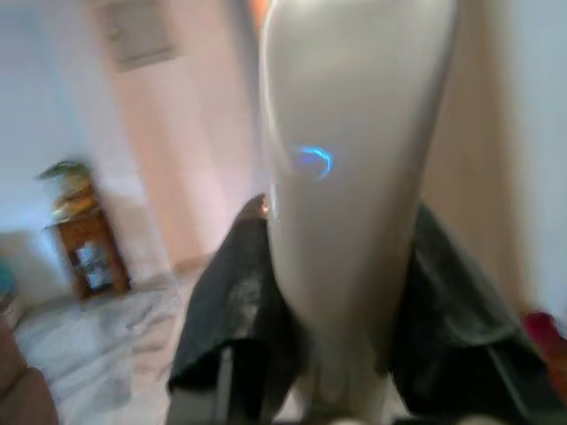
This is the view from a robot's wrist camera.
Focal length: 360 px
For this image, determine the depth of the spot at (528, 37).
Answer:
~33.9 in.
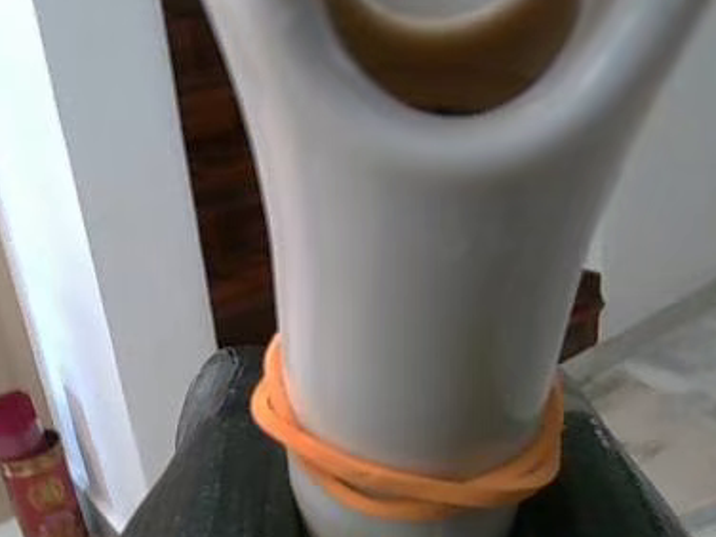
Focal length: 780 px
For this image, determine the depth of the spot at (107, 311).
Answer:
~36.6 in.
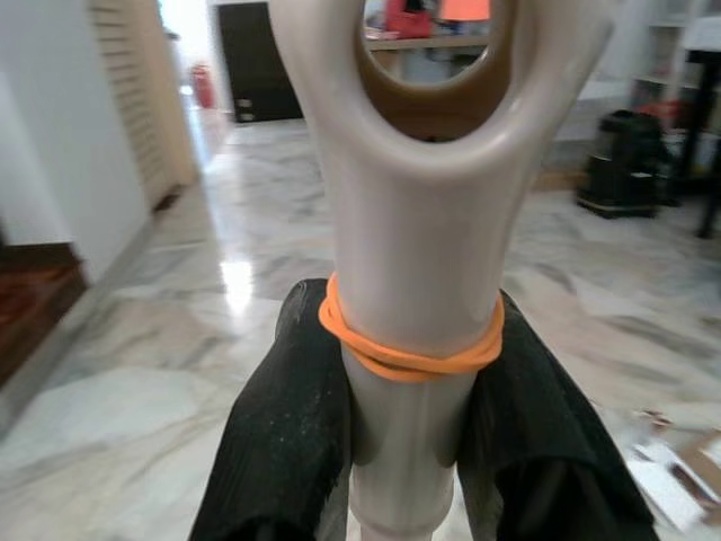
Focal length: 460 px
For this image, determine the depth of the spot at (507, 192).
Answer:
~2.7 in.
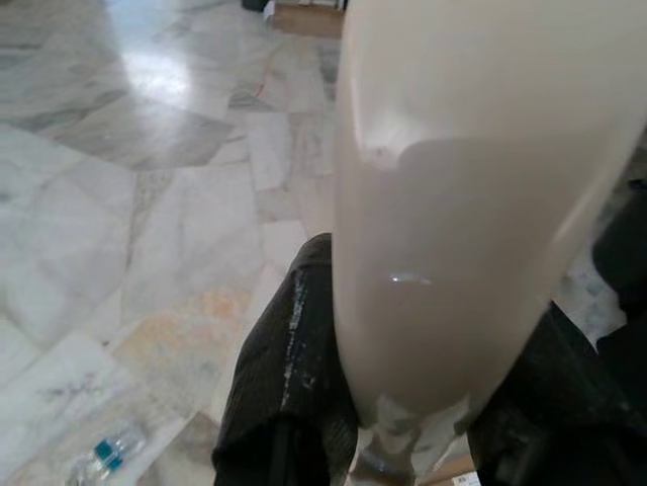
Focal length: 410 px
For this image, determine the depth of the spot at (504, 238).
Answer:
~3.1 in.
